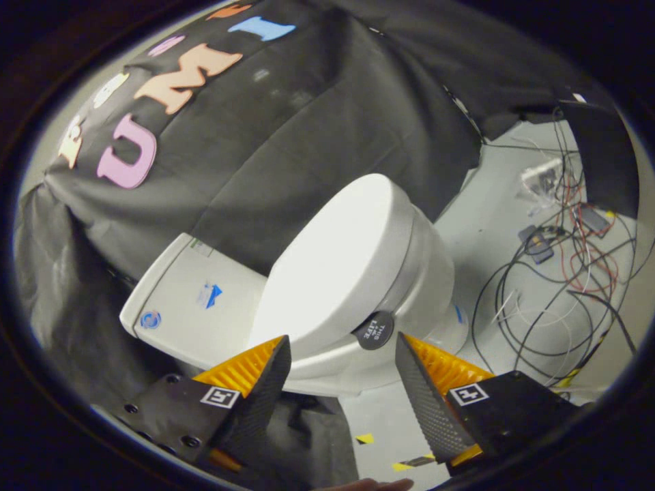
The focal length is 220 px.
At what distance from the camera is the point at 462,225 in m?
0.688

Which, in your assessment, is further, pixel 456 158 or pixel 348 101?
pixel 456 158

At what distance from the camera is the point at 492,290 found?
0.467 meters

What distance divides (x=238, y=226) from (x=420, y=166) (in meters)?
0.711

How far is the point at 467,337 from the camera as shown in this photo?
0.446 meters

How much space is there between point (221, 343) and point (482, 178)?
1.072m

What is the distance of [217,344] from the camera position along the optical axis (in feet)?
1.283

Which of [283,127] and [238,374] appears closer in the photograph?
[238,374]

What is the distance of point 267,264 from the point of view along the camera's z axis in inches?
32.01

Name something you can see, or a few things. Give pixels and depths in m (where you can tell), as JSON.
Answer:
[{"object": "pale floor", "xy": [491, 204], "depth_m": 0.621}, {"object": "bowl", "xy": [429, 286]}, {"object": "tank", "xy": [190, 303], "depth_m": 0.419}]

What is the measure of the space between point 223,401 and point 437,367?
10.4 centimetres

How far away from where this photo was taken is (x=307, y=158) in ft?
2.321

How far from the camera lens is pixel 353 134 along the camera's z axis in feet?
2.284

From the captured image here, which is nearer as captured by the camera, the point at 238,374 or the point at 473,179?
the point at 238,374

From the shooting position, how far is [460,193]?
781mm

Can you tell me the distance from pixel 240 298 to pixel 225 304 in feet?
0.155

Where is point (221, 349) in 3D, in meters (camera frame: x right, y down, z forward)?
(-0.230, 0.246, 0.386)

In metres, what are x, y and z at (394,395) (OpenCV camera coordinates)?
(0.183, 0.497, 0.482)
